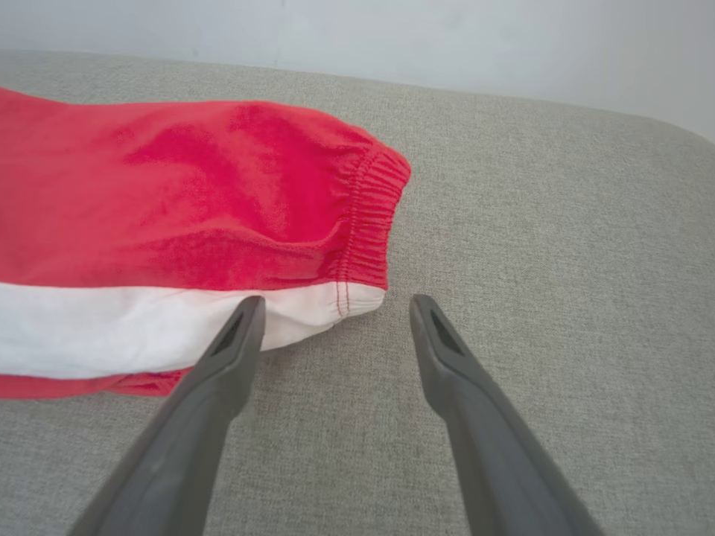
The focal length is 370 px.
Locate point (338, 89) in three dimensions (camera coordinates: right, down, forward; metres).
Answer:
(-0.014, -0.131, 0.267)

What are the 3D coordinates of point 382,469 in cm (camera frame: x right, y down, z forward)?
(0.9, 7.3, 13.3)

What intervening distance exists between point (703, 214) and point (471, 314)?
0.635ft

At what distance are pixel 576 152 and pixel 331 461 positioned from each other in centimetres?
24.9

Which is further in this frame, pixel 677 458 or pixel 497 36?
pixel 497 36

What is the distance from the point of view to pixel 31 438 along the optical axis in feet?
0.409

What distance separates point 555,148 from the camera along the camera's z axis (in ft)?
0.827

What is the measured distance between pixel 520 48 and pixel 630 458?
15.30 inches

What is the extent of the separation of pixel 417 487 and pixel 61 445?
129 millimetres

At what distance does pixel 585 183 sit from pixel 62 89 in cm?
35.4

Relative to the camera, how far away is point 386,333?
159 mm

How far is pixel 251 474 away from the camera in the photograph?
0.128 meters

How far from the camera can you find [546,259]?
19.2 cm

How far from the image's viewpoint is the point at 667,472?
0.145m

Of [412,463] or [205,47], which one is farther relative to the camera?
[205,47]

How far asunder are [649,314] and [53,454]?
26.4cm

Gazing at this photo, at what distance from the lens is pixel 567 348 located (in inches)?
6.57

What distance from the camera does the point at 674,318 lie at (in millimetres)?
184

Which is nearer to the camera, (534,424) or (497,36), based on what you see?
(534,424)

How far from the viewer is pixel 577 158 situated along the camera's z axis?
249 mm

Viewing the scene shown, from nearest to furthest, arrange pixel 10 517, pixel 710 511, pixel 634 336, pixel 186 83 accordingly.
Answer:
pixel 10 517
pixel 710 511
pixel 634 336
pixel 186 83

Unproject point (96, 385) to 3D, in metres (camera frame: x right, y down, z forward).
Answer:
(-0.097, 0.044, 0.131)

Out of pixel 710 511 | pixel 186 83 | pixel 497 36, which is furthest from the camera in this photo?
pixel 497 36
